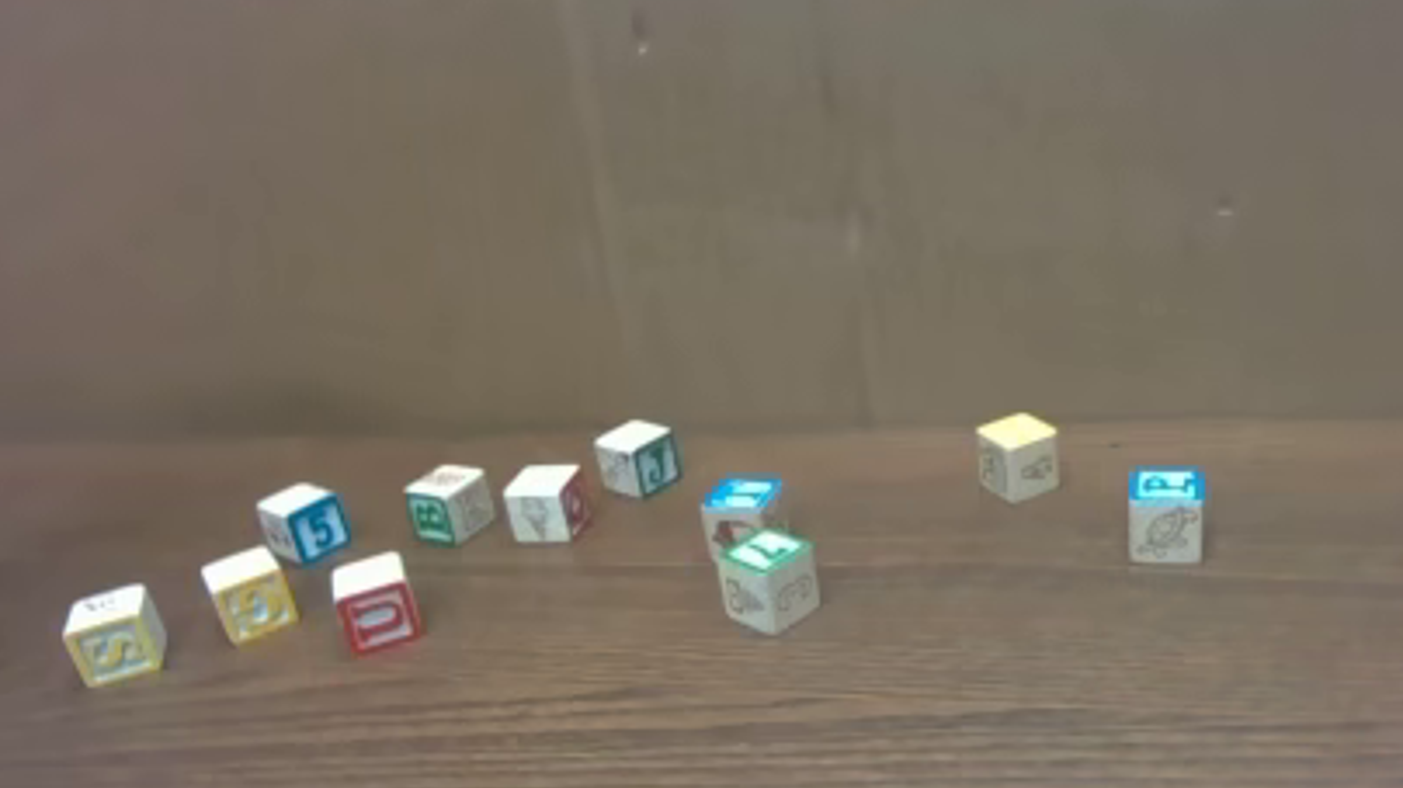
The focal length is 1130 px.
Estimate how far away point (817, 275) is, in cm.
62.7
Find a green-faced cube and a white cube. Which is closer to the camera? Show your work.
Green-faced cube: at (769, 571), depth ~ 45.8 cm
White cube: at (1015, 442), depth ~ 53.2 cm
Depths: 45.8 < 53.2
Answer: green-faced cube
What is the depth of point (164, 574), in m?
0.596
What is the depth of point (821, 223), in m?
0.613
